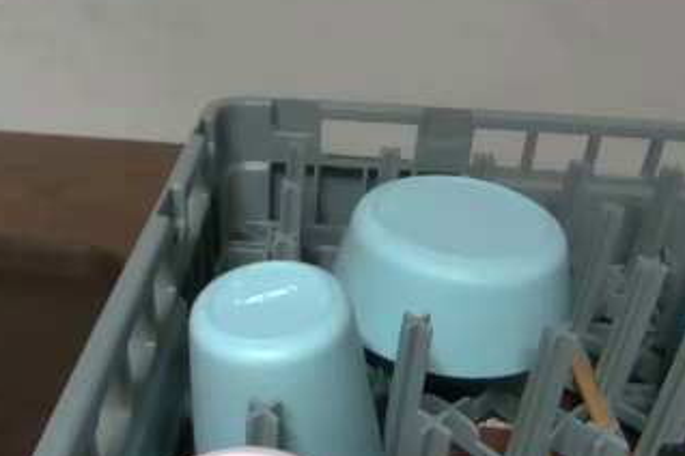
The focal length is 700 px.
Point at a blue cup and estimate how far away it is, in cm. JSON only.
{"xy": [270, 328], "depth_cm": 22.9}
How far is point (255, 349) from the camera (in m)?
0.222
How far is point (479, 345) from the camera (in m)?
0.290
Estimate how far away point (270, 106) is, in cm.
43.2
